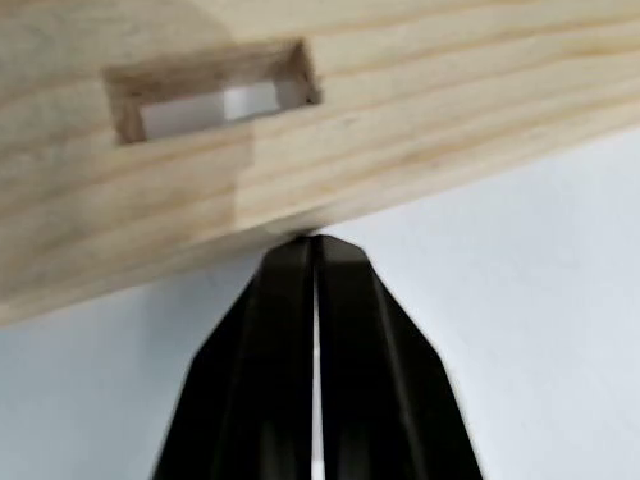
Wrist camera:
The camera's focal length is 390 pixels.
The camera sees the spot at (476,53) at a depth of 8.8 cm.
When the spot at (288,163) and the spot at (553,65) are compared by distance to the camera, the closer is the spot at (288,163).
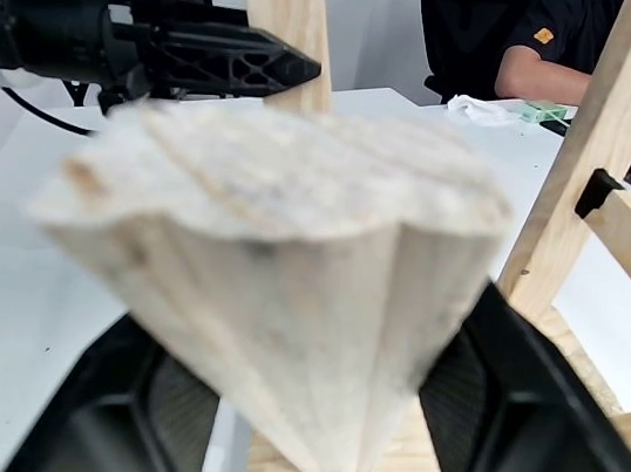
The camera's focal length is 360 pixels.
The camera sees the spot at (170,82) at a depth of 17.1 cm.
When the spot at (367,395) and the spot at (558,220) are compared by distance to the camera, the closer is the spot at (367,395).
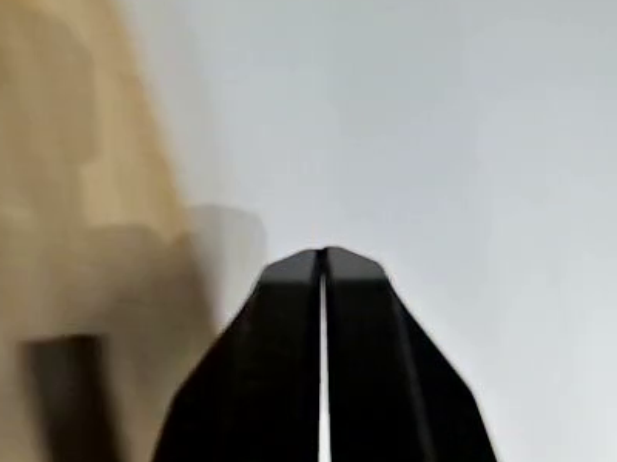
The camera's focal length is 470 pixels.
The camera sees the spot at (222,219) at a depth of 11.6 cm.
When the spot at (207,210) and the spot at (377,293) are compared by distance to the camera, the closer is the spot at (377,293).
